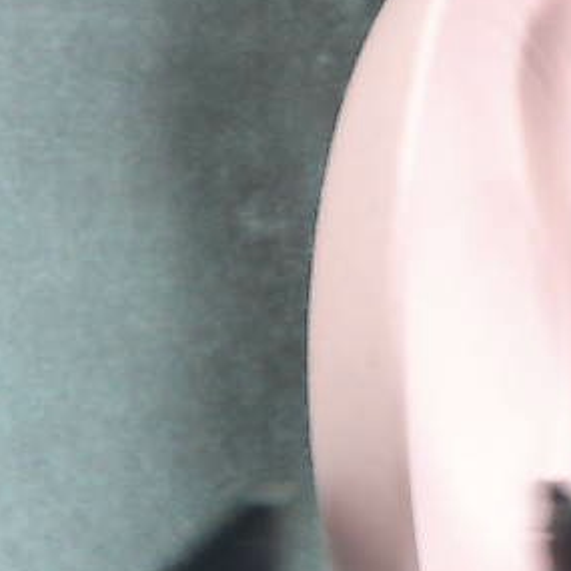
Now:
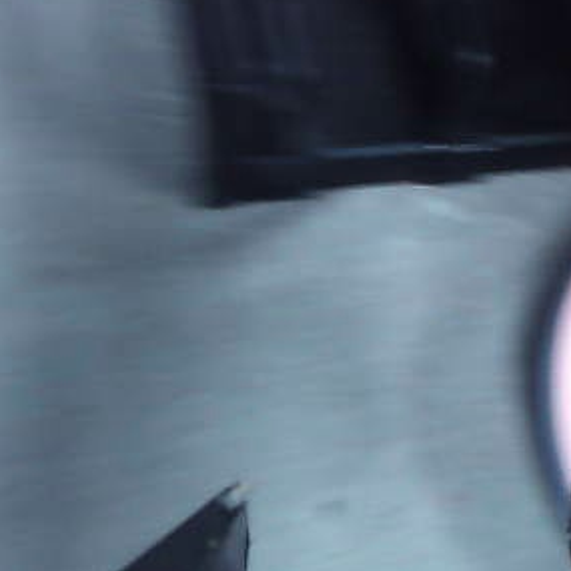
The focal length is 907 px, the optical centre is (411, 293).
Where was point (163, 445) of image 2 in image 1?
out of view
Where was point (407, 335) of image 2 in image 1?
out of view
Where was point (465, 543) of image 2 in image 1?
out of view
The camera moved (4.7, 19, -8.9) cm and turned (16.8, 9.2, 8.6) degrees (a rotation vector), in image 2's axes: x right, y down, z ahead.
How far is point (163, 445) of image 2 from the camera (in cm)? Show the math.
In image 1: out of view, so can't triangulate
Depth by eye: about 30.0 cm
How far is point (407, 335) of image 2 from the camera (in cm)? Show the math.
In image 1: out of view, so can't triangulate
Depth by eye: about 33.7 cm
